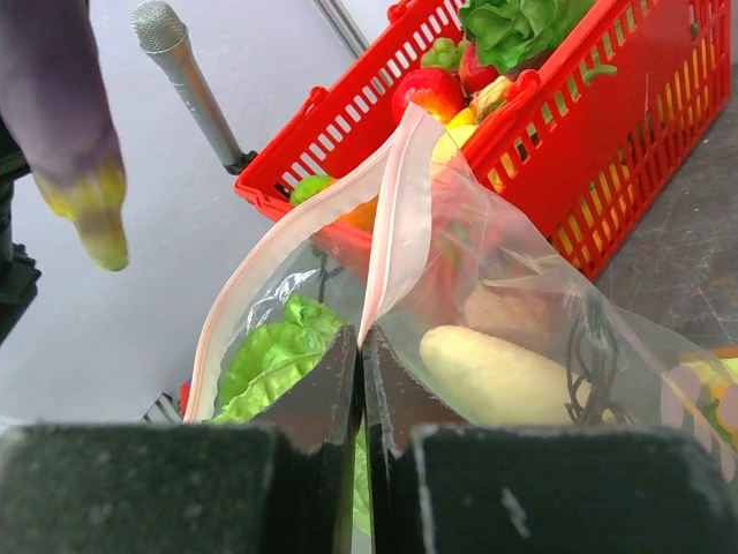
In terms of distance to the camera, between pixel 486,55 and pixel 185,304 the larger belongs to pixel 185,304.
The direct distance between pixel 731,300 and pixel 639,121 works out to 17 cm.
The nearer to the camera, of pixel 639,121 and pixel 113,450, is pixel 113,450.
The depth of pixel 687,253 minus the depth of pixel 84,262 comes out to -31 cm.
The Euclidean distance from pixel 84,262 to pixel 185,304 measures 17 cm.
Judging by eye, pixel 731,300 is 40 cm from the camera.
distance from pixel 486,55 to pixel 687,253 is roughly 26 cm
